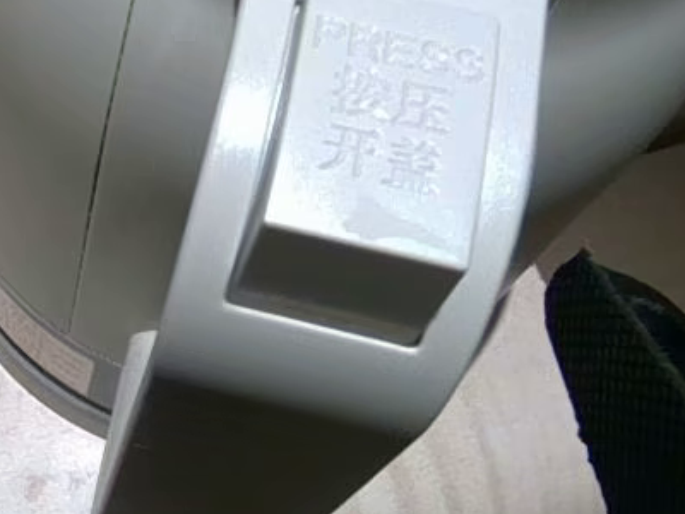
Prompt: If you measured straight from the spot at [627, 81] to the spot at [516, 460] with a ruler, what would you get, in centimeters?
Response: 15.8

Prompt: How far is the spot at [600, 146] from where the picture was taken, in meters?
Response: 0.189

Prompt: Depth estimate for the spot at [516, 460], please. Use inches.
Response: 12.4

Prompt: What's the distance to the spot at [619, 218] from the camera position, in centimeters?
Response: 131.0

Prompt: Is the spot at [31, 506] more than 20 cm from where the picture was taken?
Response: Yes

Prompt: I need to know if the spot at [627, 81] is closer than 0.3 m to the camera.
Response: Yes

